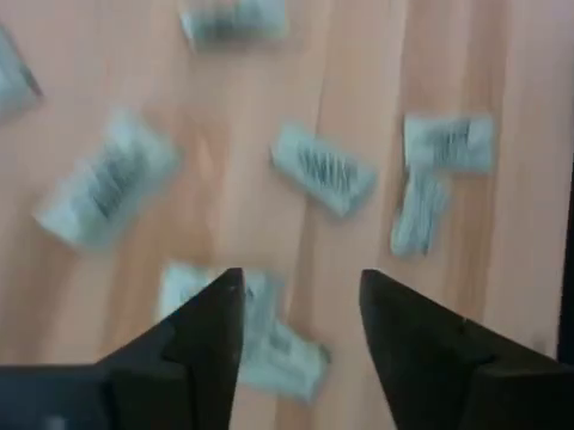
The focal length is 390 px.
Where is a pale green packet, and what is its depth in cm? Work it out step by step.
Position in the image: (339, 179)
Opposite edges: (273, 146), (366, 198)
Size in the image = sqrt((366 - 273)**2 + (198 - 146)**2) = 107 px
Real size ~ 5.8 cm
Depth = focal length * real size / size in the image = 390 * 5.8 / 107 = 21.1 cm
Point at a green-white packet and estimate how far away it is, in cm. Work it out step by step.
Position in the image: (96, 202)
Opposite edges: (66, 241), (154, 132)
Size in the image = sqrt((154 - 66)**2 + (241 - 132)**2) = 140 px
Real size ~ 6.2 cm
Depth = focal length * real size / size in the image = 390 * 6.2 / 140 = 17.3 cm
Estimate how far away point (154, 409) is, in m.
0.045
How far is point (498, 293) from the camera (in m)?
0.235
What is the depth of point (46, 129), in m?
0.166
